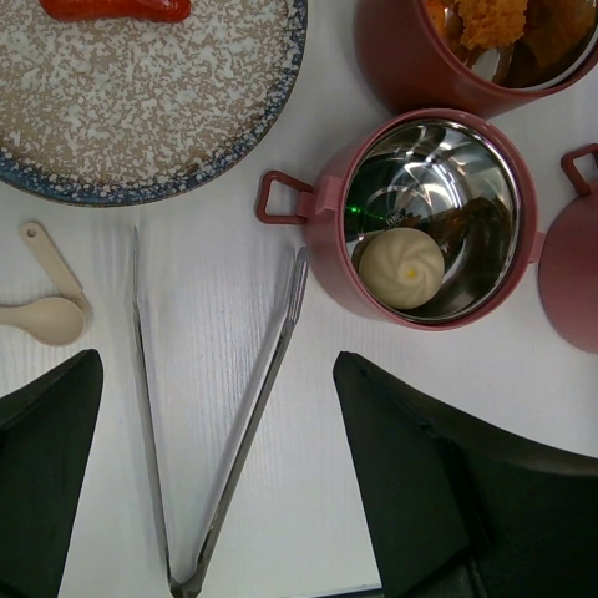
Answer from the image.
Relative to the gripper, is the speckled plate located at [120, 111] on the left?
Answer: yes
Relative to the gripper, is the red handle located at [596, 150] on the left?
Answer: no
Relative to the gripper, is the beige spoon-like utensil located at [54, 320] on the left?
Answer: yes
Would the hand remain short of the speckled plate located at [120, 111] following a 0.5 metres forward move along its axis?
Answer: no
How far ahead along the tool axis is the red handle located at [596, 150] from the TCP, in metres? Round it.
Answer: roughly 0.27 metres
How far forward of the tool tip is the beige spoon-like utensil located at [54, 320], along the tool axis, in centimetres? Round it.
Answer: roughly 12 centimetres
